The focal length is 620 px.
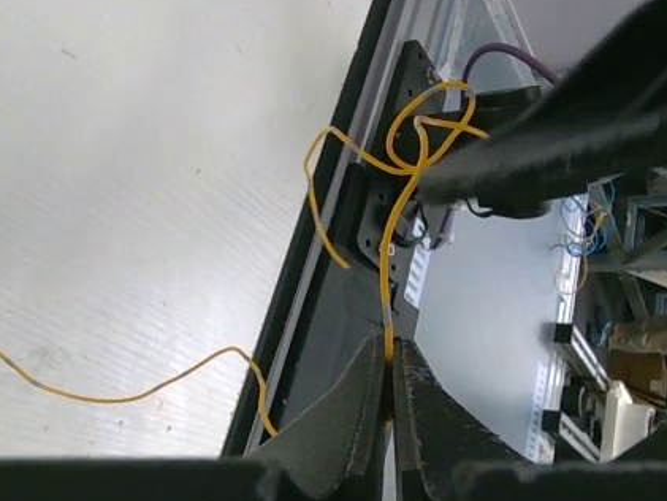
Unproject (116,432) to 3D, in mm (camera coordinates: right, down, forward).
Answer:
(-101, 85, 298)

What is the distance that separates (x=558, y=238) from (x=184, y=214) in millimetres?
665

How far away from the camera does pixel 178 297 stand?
0.331 m

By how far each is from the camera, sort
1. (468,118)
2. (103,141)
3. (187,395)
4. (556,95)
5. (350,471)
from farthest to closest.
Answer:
(468,118), (187,395), (103,141), (556,95), (350,471)

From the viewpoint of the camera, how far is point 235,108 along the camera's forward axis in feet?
1.204

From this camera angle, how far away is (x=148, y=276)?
0.316m

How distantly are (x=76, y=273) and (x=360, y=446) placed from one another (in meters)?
0.236

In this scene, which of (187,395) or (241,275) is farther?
(241,275)

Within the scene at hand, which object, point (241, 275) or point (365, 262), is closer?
point (241, 275)

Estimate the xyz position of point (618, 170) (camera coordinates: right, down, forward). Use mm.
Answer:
(49, -14, 103)

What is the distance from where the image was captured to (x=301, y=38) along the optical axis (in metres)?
0.417

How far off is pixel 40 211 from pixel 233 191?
0.372 ft

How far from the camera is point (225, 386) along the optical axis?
1.167ft

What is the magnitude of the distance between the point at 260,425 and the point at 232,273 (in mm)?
95

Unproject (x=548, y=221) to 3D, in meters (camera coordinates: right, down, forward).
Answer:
(0.296, -0.040, 0.833)

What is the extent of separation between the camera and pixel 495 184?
0.359 feet

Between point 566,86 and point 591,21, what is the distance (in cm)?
67.8

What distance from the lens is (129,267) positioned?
308mm

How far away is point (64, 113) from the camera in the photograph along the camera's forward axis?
283 mm

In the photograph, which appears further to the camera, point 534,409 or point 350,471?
point 534,409

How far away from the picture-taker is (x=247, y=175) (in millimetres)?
374

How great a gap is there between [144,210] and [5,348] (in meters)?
0.090

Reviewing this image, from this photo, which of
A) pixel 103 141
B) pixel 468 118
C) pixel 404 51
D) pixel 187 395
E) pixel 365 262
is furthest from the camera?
pixel 404 51
